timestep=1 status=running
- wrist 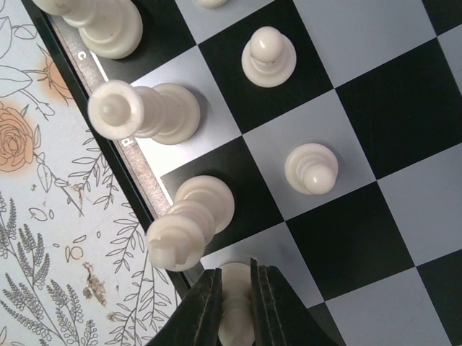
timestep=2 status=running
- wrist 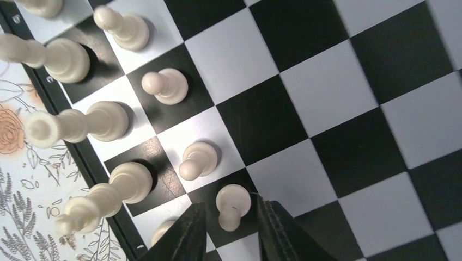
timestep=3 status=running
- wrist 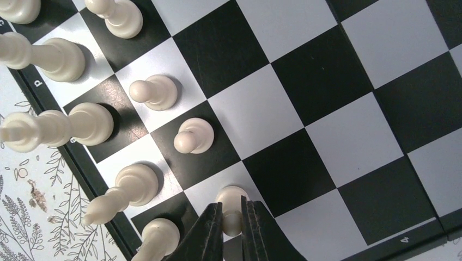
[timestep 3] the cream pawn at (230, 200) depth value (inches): 4.2
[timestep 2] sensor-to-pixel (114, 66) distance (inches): 4.3
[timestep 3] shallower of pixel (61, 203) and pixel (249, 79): pixel (249, 79)
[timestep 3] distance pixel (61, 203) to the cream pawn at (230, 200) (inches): 4.2
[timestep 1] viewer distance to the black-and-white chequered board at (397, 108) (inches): 3.6
